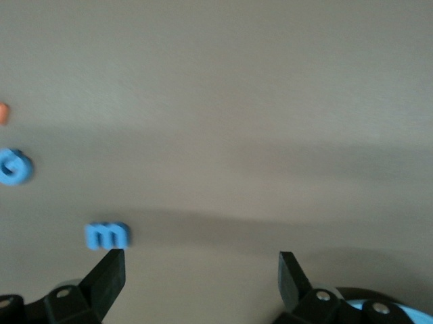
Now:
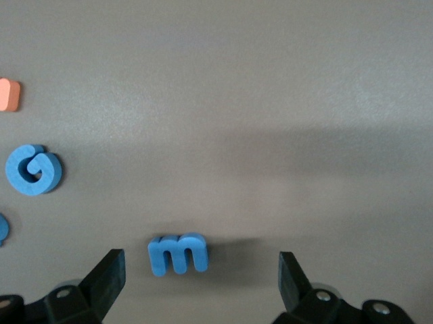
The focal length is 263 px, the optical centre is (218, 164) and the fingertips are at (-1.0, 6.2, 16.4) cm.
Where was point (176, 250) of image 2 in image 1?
[105, 233]
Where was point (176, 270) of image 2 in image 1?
[104, 246]
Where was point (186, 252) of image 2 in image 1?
[112, 235]
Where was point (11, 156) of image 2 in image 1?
out of view
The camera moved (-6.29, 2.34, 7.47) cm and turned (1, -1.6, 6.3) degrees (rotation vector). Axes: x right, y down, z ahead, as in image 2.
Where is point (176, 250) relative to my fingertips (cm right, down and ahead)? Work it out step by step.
Same point in image 1: (105, 233)
Lens distortion: small
Corrected for the turn = (105, 233) rotated by (-1, 1.6, -6.3) degrees = (121, 249)
Parallax in x = 121 - 176 = -55 px
Pixels from centre = 121 - 218 = -97 px
Depth = (focal length * move right - pixels from centre * move ahead) / parallax = (263 * (-6.29) - (-97) * 7.47) / (-55) = (-1654.27 - (-724.59)) / (-55) = -929.68 / (-55) = 16.9 cm
Right of the camera = (x - centre x) * depth / focal length = (176 - 218) * 16.9 / 263 = -2.7 cm
Down from the camera = (y - centre y) * depth / focal length = (250 - 164) * 16.9 / 263 = 5.5 cm
From the fingertips = (right, down, depth) - fingertips = (-2.7, 5.5, 16.9) - (-1.0, 6.2, 16.4) = (-1.7, -0.7, 0.5) cm
Is that point where the fingertips would close? yes
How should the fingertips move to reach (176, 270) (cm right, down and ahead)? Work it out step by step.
Same point in image 1: (104, 246)
Lens distortion: small
Corrected for the turn = (104, 246) rotated by (-1, 1.6, -6.3) degrees = (122, 262)
Parallax in x = 122 - 176 = -54 px
Pixels from centre = 122 - 218 = -96 px
Depth = (focal length * move right - pixels from centre * move ahead) / parallax = (263 * (-6.29) - (-96) * 7.47) / (-54) = (-1654.27 - (-717.12)) / (-54) = -937.15 / (-54) = 17.4 cm
Right of the camera = (x - centre x) * depth / focal length = (176 - 218) * 17.4 / 263 = -2.8 cm
Down from the camera = (y - centre y) * depth / focal length = (270 - 164) * 17.4 / 263 = 7.0 cm
From the fingertips = (right, down, depth) - fingertips = (-2.8, 7.0, 17.4) - (-1.0, 6.2, 16.4) = (-1.8, 0.8, 1.0) cm
Is that point where the fingertips would close? maybe
